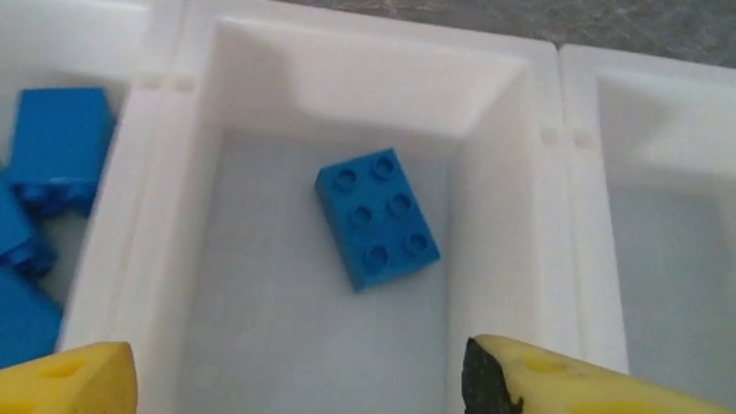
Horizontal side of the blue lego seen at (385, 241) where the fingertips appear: left
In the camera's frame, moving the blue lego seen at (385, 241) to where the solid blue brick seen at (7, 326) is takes 12.6 cm left, 2.3 cm down and 3.1 cm back.
